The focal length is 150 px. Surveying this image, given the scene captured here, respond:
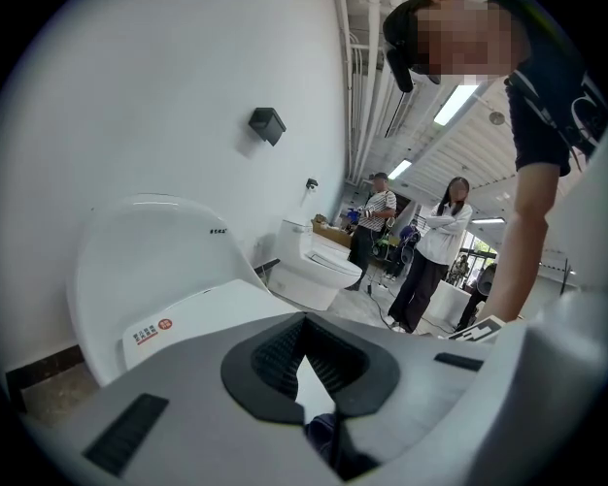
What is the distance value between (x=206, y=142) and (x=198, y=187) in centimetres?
18.7

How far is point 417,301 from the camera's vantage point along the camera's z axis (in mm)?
1081

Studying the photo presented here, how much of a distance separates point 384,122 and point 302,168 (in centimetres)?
218.9

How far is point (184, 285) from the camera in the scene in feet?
0.861

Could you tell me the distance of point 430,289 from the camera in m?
1.017

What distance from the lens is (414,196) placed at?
3.996 m

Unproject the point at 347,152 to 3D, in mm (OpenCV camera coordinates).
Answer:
(1068, -2253, 3223)

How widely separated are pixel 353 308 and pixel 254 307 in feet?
4.713

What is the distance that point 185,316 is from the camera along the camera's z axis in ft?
0.626

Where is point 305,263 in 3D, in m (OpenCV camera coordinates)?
(0.011, 0.156, 1.108)

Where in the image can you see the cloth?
[324,434]

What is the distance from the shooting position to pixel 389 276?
2916 mm

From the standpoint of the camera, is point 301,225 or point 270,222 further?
point 270,222

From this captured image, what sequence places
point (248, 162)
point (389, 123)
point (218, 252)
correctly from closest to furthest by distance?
point (218, 252)
point (248, 162)
point (389, 123)

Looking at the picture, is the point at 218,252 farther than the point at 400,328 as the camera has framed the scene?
No

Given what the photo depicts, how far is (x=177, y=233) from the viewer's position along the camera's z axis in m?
0.241

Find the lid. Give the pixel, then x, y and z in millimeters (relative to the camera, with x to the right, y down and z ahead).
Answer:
(208, 317), at (-170, 133, 217)

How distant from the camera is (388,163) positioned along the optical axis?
3.385m

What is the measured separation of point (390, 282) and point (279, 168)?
3096 millimetres
